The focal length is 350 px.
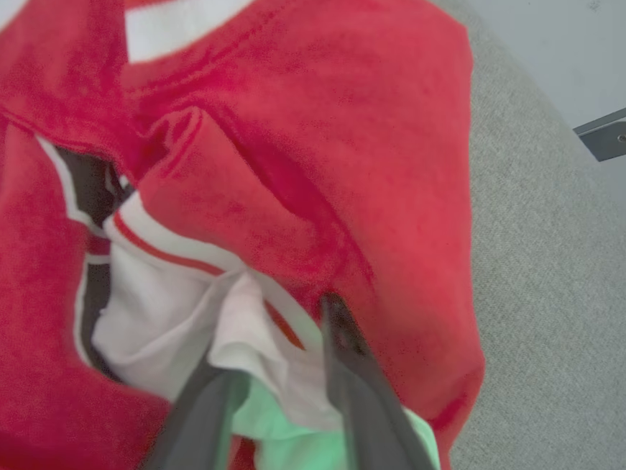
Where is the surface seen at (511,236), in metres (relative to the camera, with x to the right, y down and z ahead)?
(0.097, 0.001, 0.183)

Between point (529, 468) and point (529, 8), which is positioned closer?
point (529, 468)

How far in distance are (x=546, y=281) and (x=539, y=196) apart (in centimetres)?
4.5

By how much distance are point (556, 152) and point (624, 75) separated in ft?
0.650

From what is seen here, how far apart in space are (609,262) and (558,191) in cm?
5.8

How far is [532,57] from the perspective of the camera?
0.353 m

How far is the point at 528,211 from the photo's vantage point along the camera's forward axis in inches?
7.53

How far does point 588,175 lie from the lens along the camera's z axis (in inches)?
8.71

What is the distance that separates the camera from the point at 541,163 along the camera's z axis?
202 millimetres

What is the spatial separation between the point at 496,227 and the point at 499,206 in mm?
11

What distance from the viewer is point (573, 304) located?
0.199 metres

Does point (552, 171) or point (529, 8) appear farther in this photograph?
point (529, 8)

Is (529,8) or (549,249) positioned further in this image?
(529,8)

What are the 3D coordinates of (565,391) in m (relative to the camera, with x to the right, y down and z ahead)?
(0.130, 0.081, 0.191)

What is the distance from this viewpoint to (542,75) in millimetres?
362

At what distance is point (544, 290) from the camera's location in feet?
0.623

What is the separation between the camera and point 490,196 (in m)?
0.180
